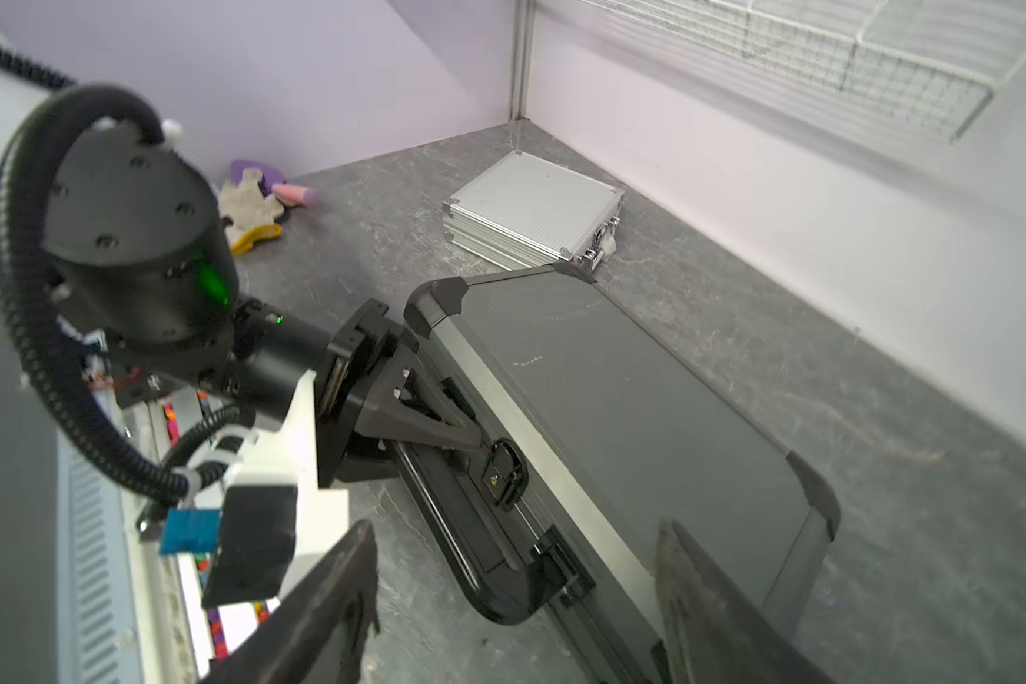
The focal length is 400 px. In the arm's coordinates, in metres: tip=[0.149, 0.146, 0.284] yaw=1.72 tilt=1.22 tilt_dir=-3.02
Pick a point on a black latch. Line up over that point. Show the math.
Black latch: pixel (505, 471)
Going straight down, the gripper lands at: (477, 664)
Offset right in the image ≈ 0.007 m
Offset up in the image ≈ 0.073 m
Image right, in the arm's axes = (cos(yaw), sin(yaw)) = (cos(1.72), sin(1.72)) = (-0.149, 0.989)
Image up, in the arm's axes = (-sin(yaw), cos(yaw)) = (-0.989, -0.149)
Move = offset right * image right + offset up * image up = 0.007 * (-0.149, 0.989) + 0.073 * (-0.989, -0.149) = (-0.073, -0.004) m
Goal = tip + move = (0.149, 0.146) + (-0.073, -0.004) = (0.076, 0.142) m
Length of the move = sqrt((-0.073)^2 + (-0.004)^2) = 0.073 m
Already lined up (within 0.02 m)? 0.073 >= 0.02, so no
